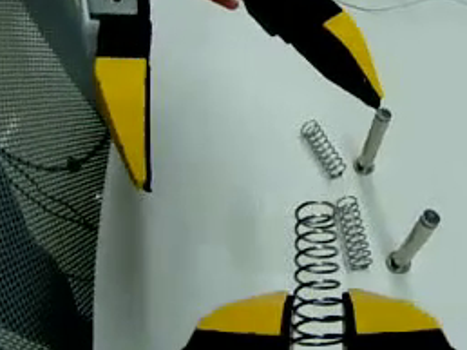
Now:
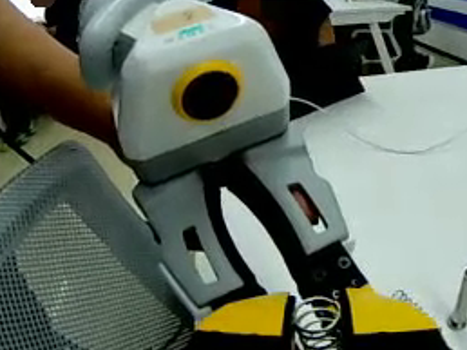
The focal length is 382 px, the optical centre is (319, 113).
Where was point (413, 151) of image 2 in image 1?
[362, 9]
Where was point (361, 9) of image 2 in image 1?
out of view
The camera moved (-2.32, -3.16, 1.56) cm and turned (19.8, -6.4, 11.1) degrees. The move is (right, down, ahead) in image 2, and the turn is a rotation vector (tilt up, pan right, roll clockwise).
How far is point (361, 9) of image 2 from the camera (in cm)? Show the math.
In image 1: out of view, so can't triangulate
Depth by eye ~ 220.7 cm
